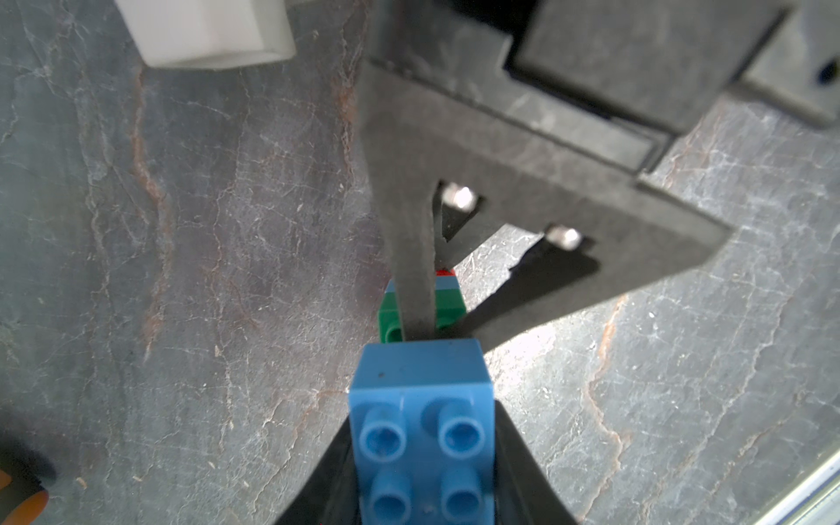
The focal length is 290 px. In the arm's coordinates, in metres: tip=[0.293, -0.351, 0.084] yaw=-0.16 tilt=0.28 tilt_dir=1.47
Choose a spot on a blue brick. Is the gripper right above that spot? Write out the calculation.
Blue brick: at (420, 400)
Spot straight below the gripper: (423, 421)
Gap right in the image ~ -0.001 m
Gap up in the image ~ 0.023 m
Image right, in the arm's axes = (cos(yaw), sin(yaw)) = (cos(-0.16), sin(-0.16)) = (0.987, -0.159)
Image up, in the arm's axes = (-sin(yaw), cos(yaw)) = (0.159, 0.987)
Move = gap right * image right + gap up * image up = -0.001 * (0.987, -0.159) + 0.023 * (0.159, 0.987) = (0.003, 0.023) m
New position = tip + move = (0.293, -0.351) + (0.003, 0.023) = (0.296, -0.328) m
Distance to move = sqrt(0.003**2 + 0.023**2) = 0.023 m
Lined up (within 0.02 m)? 0.023 >= 0.02, so no
